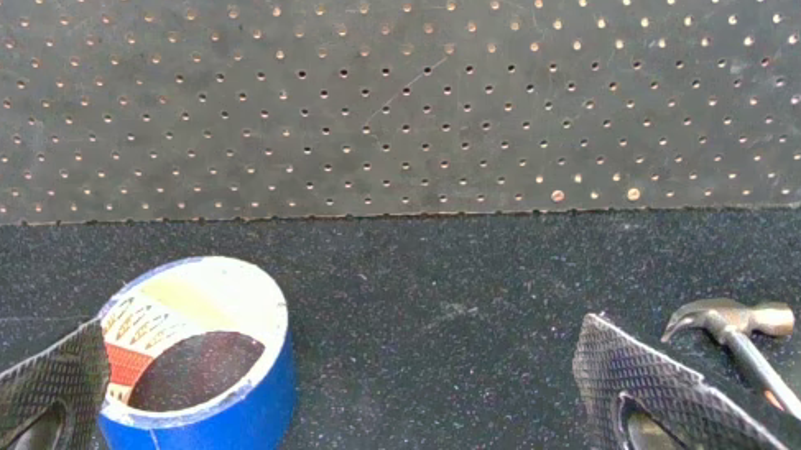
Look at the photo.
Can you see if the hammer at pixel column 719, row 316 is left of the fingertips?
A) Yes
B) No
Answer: B) No
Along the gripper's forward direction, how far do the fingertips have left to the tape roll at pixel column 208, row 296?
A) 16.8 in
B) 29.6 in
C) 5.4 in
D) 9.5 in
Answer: C) 5.4 in
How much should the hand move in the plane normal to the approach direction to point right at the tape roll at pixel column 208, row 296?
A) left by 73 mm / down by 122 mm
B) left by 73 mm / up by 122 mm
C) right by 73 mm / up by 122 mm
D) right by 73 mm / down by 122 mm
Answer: A) left by 73 mm / down by 122 mm
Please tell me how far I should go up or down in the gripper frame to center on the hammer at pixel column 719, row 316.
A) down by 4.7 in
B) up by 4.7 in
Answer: A) down by 4.7 in
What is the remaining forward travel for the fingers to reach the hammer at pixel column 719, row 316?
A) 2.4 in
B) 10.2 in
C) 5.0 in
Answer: C) 5.0 in
